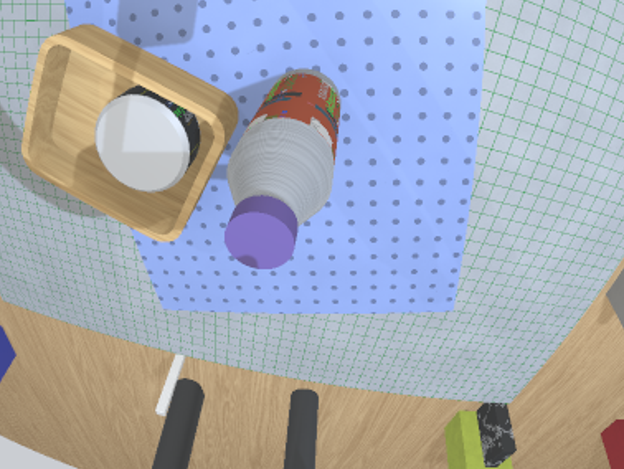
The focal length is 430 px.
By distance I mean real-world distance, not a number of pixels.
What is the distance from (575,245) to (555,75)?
178 millimetres

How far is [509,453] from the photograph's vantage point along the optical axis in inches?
69.24

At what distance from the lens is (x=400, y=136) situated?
12.83 inches

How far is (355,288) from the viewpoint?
42.6 centimetres

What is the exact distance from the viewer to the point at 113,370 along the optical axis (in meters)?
2.236

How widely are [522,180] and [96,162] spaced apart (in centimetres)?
38.4

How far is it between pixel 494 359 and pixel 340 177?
0.311m

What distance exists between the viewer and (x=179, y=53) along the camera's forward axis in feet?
0.985

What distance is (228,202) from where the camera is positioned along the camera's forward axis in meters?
0.378

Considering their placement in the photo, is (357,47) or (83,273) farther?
(83,273)

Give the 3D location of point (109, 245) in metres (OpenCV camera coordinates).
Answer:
(-0.217, 0.012, 0.425)

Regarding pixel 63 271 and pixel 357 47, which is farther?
pixel 63 271

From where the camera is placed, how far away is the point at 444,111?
30.9 cm

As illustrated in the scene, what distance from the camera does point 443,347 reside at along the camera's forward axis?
1.547ft

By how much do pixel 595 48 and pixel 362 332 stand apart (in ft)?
1.197

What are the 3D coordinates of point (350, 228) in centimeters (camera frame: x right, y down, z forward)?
(3.5, -0.5, 38.3)

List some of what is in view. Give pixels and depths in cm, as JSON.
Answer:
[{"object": "can", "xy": [146, 139], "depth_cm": 30.5}, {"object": "tray", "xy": [78, 106], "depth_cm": 32.9}, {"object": "bottle", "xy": [283, 167], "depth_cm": 19.3}]
